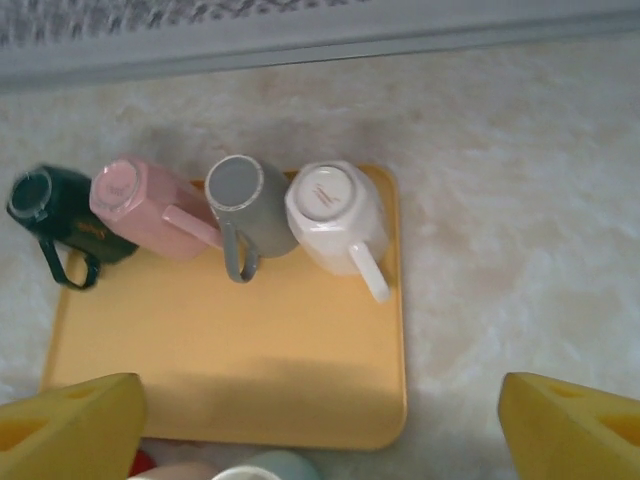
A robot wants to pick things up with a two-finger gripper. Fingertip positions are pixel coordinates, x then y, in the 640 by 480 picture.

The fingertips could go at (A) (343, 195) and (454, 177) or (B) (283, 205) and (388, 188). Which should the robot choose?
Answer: B

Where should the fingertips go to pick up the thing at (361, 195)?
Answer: [[299, 253], [379, 179]]

